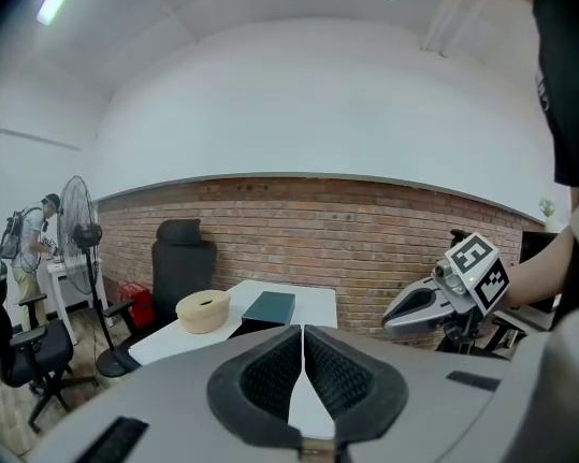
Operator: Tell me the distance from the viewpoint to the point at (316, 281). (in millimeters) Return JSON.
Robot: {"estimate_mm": 1007}
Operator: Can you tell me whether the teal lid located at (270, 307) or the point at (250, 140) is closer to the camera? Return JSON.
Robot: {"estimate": "teal lid located at (270, 307)"}
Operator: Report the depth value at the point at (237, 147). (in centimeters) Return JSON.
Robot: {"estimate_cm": 95.7}
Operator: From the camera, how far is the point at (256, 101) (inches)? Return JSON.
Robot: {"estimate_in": 36.5}
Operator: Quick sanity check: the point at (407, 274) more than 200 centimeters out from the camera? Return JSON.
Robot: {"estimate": false}
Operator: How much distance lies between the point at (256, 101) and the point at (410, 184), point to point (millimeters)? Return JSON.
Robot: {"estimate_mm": 1113}
